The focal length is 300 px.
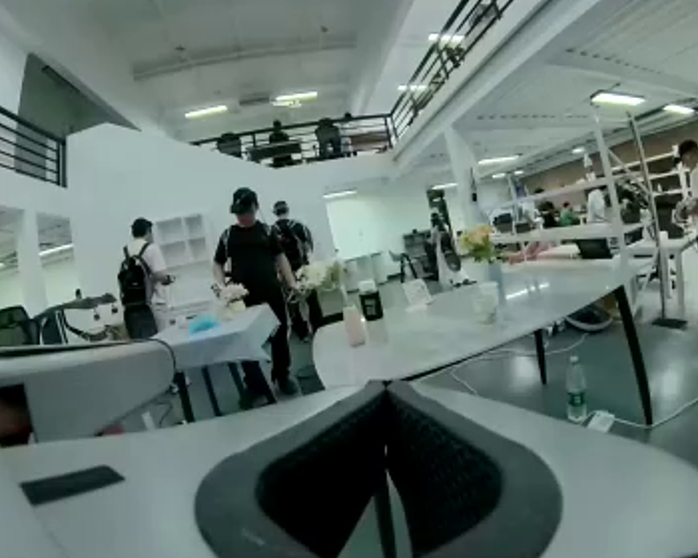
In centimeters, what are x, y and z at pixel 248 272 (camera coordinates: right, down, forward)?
(-76.9, -4.4, 227.7)

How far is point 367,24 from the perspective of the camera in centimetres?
478.7

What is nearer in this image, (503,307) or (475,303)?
(475,303)

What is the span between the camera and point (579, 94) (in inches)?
122.07

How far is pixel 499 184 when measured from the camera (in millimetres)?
3793

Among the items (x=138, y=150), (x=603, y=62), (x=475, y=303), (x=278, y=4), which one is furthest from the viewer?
(x=278, y=4)

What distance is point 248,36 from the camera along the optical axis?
485.2 cm

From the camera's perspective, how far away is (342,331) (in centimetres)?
118.2

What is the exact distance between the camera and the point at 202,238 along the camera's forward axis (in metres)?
3.904

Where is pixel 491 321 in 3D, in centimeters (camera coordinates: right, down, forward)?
(42.3, 13.7, 84.4)

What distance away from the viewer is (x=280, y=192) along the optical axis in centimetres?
423.8

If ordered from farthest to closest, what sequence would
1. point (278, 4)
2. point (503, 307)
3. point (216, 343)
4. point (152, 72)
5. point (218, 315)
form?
point (152, 72) > point (278, 4) > point (218, 315) > point (216, 343) > point (503, 307)

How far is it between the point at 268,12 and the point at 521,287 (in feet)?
20.679

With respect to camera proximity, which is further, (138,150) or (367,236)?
(367,236)

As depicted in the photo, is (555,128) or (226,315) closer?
(226,315)

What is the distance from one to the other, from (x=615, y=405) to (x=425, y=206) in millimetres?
5480

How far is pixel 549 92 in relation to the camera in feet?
10.264

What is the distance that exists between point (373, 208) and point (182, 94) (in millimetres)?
5006

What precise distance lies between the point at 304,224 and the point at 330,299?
1.111 meters

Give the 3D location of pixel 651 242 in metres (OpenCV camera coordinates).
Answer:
(2.840, -0.258, 2.009)

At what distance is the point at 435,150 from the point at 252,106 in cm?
431.9

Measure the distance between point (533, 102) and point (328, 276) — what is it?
4600 mm

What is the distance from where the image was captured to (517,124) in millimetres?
4079
